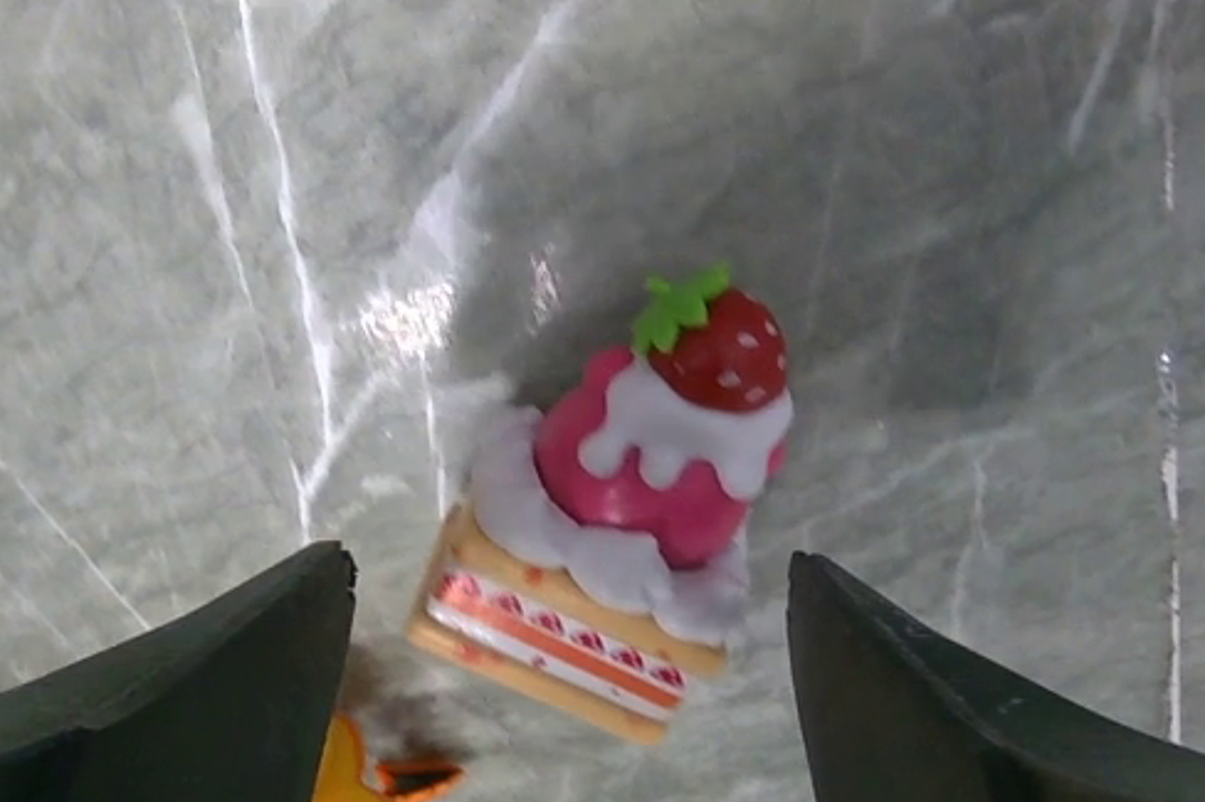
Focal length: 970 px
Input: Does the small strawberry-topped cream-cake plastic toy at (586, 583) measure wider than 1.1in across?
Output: Yes
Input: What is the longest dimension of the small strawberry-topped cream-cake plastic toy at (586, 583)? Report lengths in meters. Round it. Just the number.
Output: 0.08
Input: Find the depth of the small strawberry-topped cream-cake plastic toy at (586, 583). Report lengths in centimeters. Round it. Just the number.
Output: 15
